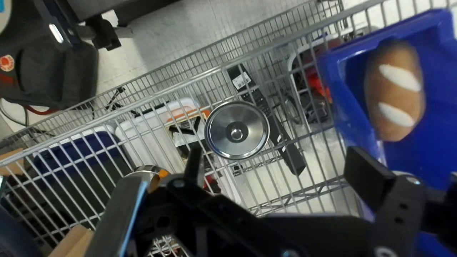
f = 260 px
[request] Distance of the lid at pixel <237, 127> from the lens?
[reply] I'd estimate 39.7cm.
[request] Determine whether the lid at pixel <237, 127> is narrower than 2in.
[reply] no
